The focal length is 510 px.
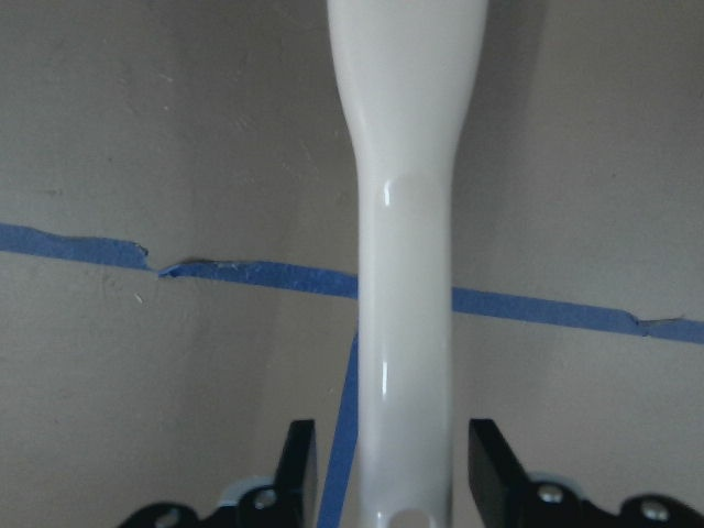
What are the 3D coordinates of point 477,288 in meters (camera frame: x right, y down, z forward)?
(0.046, 0.011, 0.196)

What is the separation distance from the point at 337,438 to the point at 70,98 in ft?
0.52

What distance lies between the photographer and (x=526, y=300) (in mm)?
199

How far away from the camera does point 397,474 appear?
0.13 metres

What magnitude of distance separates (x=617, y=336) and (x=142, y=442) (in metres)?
0.20

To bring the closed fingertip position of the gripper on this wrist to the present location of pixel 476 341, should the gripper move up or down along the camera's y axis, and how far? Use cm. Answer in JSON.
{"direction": "up", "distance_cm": 2.8}

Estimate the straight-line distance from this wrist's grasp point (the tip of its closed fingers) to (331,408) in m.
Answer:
0.05

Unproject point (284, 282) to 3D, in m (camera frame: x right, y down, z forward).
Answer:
(-0.028, 0.008, 0.189)

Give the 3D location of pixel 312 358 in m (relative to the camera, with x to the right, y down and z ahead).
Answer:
(-0.018, 0.038, 0.200)

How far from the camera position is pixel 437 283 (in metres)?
0.12

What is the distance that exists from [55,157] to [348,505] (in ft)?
0.59

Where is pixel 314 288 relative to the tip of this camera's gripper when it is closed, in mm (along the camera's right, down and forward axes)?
(-27, -49, 31)

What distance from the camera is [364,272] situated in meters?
0.12

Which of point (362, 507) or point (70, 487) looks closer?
point (362, 507)

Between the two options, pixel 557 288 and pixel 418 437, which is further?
pixel 557 288

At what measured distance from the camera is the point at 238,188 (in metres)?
0.18

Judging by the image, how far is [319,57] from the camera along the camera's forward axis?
0.17 m

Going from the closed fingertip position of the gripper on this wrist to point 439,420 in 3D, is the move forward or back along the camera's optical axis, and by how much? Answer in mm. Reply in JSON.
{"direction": "back", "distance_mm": 31}

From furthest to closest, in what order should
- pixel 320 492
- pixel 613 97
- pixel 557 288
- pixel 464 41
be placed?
1. pixel 320 492
2. pixel 557 288
3. pixel 613 97
4. pixel 464 41

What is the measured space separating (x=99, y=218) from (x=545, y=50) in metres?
0.16

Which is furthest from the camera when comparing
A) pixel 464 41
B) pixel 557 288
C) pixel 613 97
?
pixel 557 288

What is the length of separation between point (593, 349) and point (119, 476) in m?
0.20

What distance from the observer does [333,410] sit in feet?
0.68

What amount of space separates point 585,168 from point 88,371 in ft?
0.66

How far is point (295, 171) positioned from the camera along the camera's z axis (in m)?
0.18

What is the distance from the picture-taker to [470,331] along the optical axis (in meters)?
0.20

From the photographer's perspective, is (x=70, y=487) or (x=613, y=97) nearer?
(x=613, y=97)
